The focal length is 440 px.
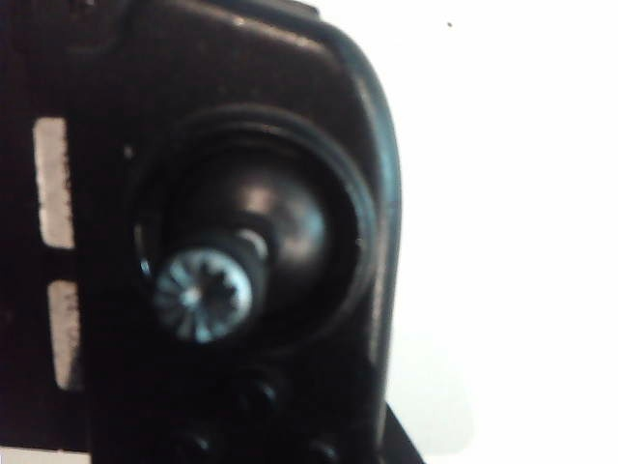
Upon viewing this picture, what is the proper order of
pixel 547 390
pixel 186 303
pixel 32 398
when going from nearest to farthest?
1. pixel 186 303
2. pixel 32 398
3. pixel 547 390

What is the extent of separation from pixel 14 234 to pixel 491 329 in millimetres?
101

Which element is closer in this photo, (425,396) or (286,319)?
(286,319)

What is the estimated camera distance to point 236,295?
0.061m

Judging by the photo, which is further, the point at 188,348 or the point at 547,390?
the point at 547,390

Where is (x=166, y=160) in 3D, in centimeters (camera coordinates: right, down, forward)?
(-2.1, -1.0, 6.2)

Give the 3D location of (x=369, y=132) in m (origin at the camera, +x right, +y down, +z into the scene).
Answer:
(0.008, -0.014, 0.061)

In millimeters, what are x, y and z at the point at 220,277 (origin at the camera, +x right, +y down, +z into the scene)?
(-13, 7, 60)

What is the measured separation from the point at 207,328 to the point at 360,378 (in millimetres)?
25

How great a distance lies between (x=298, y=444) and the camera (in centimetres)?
7.1

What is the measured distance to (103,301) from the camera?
69 mm

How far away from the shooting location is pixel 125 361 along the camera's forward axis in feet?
0.232

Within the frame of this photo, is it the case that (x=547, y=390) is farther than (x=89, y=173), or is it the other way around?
(x=547, y=390)

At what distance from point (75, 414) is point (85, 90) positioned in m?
0.059

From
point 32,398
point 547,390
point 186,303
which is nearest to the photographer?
point 186,303

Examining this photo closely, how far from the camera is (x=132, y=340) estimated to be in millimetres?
69

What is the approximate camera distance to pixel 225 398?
6.9cm

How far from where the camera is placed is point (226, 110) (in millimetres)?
60

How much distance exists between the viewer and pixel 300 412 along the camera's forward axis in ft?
0.228

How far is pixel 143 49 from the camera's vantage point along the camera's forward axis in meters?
0.060

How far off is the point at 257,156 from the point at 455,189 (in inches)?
2.04

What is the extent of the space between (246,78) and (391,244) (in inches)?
1.22

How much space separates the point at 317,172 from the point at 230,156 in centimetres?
1.3
